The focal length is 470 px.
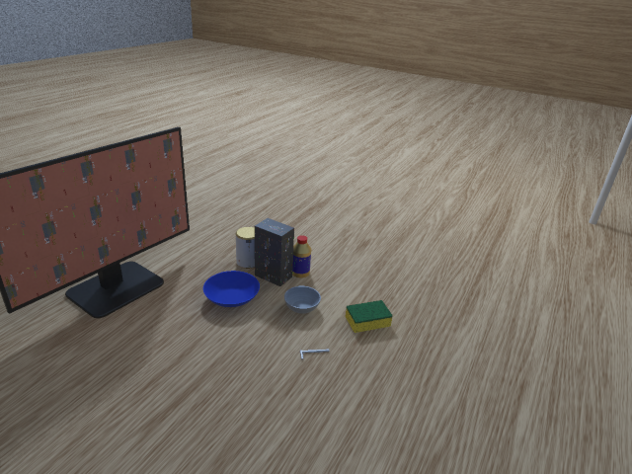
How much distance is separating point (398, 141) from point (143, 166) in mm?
1648

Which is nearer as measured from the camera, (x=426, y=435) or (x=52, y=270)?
(x=426, y=435)

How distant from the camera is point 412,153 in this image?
8.001ft

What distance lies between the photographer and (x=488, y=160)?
241.8 cm

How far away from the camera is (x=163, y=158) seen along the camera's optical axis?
1300mm

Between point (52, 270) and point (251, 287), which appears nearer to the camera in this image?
point (52, 270)

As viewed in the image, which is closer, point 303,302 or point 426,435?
point 426,435

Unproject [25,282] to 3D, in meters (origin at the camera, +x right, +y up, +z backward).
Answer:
(-0.681, -0.108, -1.105)

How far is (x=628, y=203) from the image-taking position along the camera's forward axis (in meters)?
2.052

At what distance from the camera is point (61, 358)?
109.6cm

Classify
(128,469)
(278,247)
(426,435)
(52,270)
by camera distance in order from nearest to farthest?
(128,469) < (426,435) < (52,270) < (278,247)

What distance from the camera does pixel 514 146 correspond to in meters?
2.636

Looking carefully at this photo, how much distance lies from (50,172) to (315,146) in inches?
60.44

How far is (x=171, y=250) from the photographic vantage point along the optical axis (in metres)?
1.519

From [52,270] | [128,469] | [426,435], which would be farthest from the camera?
[52,270]

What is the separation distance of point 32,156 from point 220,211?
3.313 ft

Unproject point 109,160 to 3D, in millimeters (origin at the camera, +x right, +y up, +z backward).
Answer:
(-513, 190, -1169)

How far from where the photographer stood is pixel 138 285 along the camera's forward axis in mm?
1334

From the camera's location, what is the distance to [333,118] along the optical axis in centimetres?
288.6

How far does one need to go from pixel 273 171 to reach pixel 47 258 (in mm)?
1148

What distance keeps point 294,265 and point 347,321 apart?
0.824 ft

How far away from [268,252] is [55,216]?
541mm

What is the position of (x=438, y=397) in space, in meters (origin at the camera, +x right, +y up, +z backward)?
(0.277, -0.362, -1.065)
